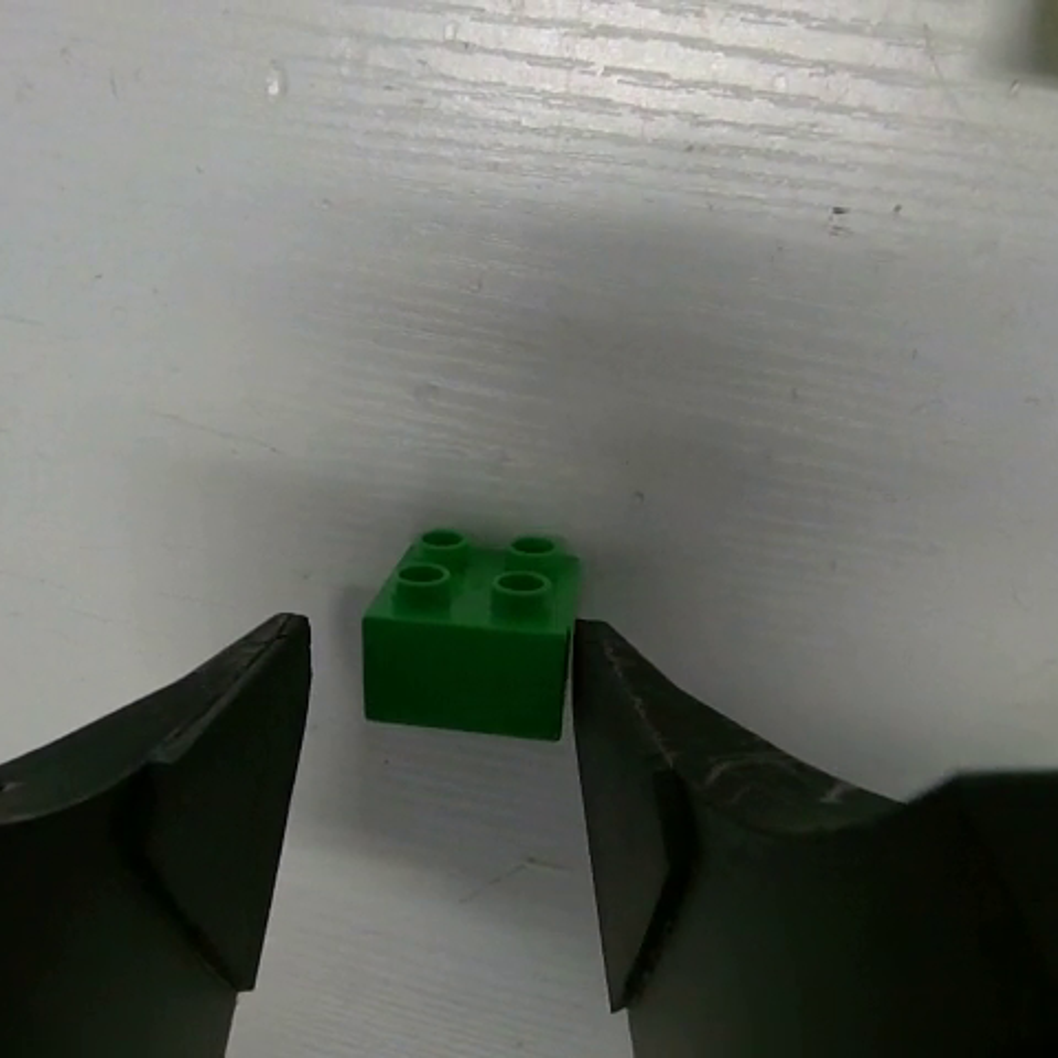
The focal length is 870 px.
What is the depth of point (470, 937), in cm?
19.3
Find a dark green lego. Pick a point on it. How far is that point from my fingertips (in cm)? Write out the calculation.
Where the fingertips would meet: pixel (437, 635), depth: about 14.9 cm
Dark green lego: pixel (468, 629), depth: about 13.1 cm
Ahead = object depth - fingertip depth = 13.1 - 14.9 = -1.8 cm
Right of the fingertips: about 0.5 cm
Down from the fingertips: about -0.3 cm
Total distance = sqrt(ahead^2 + right^2 + down^2) = sqrt((-1.8)^2 + 0.5^2 + (-0.3)^2) = 1.9 cm
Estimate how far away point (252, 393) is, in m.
0.16
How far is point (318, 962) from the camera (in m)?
0.20
